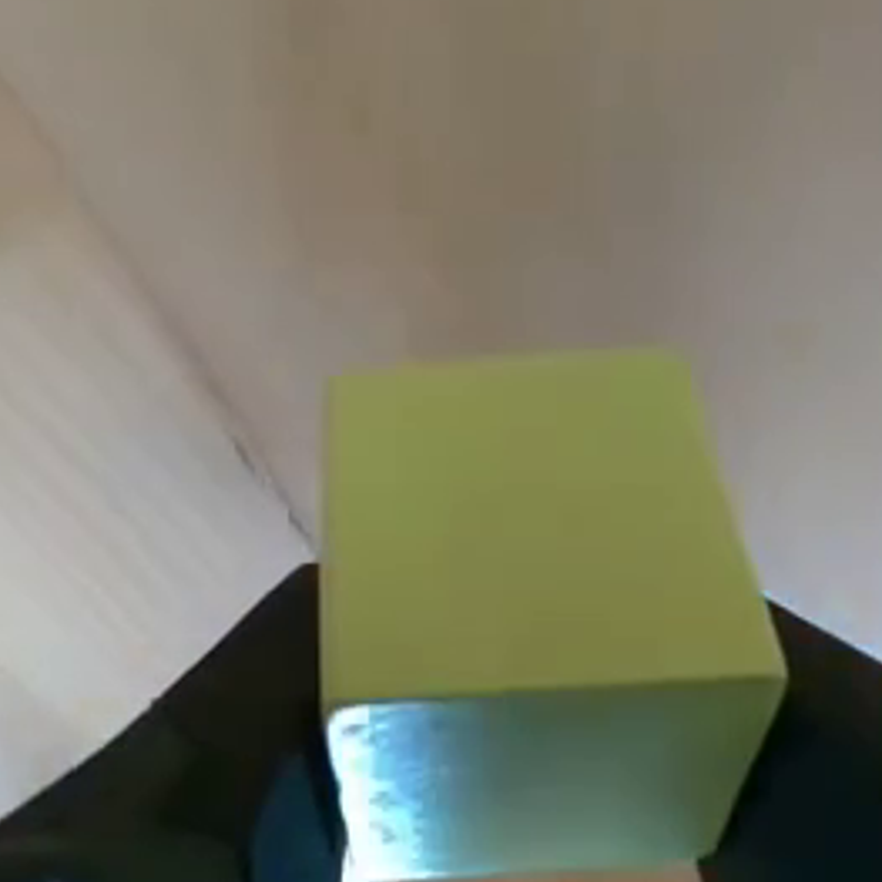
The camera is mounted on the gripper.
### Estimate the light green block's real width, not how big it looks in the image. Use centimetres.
3.0 centimeters

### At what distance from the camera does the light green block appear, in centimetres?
7.4 centimeters

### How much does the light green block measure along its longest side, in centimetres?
4.3 centimeters

